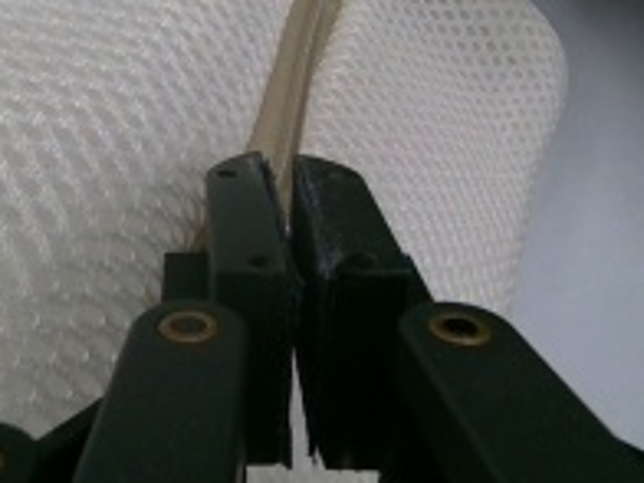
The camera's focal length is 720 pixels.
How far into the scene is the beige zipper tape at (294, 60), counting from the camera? ~6.4 in
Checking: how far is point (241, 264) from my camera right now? ~3.3 in
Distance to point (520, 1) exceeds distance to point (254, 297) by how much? ~4.3 in
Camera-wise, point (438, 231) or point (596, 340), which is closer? point (438, 231)
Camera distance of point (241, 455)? ~2.4 in
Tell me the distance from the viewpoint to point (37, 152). ~4.7 in
